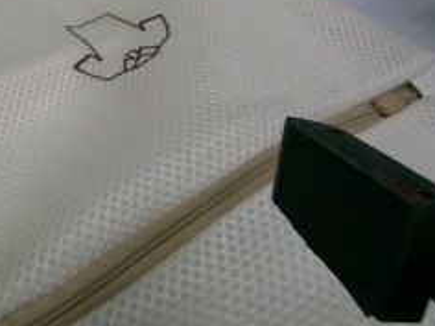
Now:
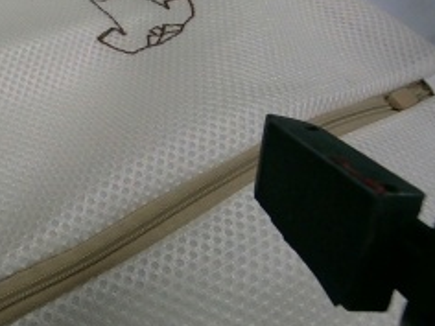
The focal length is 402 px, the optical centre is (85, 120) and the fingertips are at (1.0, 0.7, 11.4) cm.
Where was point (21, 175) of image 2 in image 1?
out of view
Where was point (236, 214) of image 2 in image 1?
[238, 229]
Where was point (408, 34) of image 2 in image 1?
[390, 36]
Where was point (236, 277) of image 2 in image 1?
[244, 294]
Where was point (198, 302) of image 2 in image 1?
[207, 325]
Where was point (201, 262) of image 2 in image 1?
[207, 282]
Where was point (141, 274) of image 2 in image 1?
[146, 300]
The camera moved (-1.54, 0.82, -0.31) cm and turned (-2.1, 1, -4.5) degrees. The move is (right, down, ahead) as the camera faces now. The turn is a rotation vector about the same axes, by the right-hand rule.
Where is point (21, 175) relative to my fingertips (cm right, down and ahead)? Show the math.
Match in image 1: out of view, so can't triangulate
Depth: about 17.7 cm
Right of the camera = (x - centre x) * depth / focal length = (21 - 85) * 17.7 / 402 = -2.8 cm
Down from the camera = (y - centre y) * depth / focal length = (175 - 120) * 17.7 / 402 = 2.4 cm
From the fingertips = (right, down, depth) - fingertips = (-2.8, 2.4, 17.7) - (1.0, 0.7, 11.4) = (-3.8, 1.7, 6.3) cm
Would closing now pinch that exact spot? no
